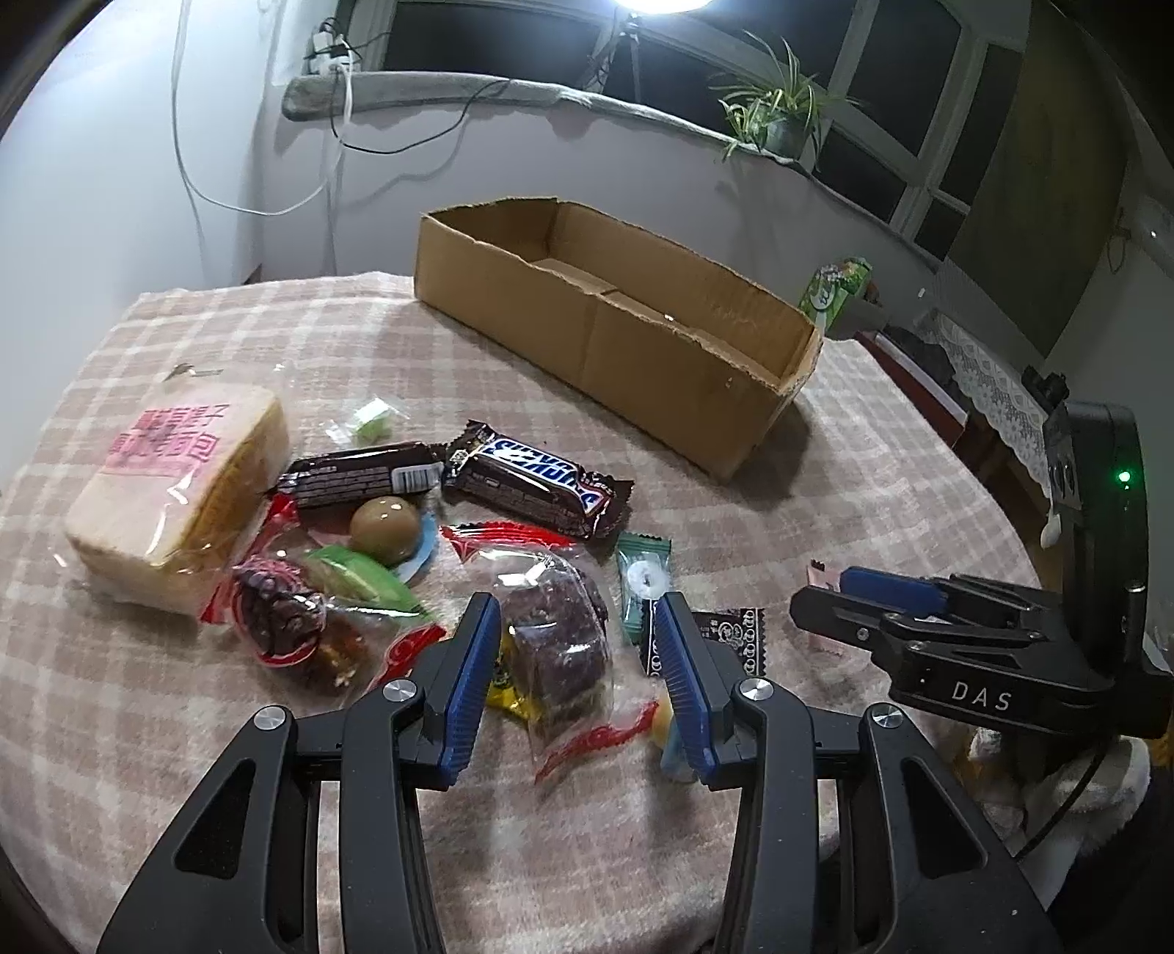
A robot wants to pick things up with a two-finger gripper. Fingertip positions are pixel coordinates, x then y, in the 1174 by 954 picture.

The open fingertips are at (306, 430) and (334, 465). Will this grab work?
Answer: No

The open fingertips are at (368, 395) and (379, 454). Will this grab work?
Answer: Yes

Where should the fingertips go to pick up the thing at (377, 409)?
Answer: [[355, 395], [392, 454]]

